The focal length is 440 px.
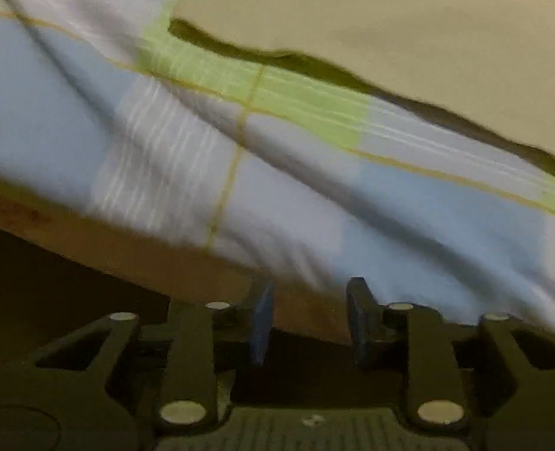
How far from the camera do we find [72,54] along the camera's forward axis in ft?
0.82

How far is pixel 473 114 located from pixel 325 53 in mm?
114

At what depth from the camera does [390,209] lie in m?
0.27

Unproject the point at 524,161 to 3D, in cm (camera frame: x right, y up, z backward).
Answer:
(18.2, 4.5, -29.3)

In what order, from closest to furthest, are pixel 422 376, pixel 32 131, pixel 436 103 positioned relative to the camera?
pixel 422 376 → pixel 32 131 → pixel 436 103

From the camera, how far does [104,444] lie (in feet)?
0.18

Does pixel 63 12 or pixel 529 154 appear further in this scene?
pixel 529 154

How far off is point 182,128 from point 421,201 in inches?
6.01

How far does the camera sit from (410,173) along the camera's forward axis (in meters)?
0.27

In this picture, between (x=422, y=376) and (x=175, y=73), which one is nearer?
(x=422, y=376)

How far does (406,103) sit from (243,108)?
4.32 inches

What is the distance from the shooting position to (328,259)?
26.1 centimetres

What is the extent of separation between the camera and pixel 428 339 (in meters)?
0.09

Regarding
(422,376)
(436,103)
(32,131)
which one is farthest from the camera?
(436,103)

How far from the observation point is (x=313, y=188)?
26.3cm

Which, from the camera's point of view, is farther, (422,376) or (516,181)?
(516,181)

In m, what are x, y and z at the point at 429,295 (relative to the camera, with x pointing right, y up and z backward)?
(0.095, -0.045, -0.268)

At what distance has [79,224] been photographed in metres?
0.26

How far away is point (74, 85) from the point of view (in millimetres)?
250

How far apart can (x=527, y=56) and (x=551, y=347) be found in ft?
1.05

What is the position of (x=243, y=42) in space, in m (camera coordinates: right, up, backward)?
(-0.024, 0.117, -0.271)

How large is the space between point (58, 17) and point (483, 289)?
0.34 meters

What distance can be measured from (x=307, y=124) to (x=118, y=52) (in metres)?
0.13
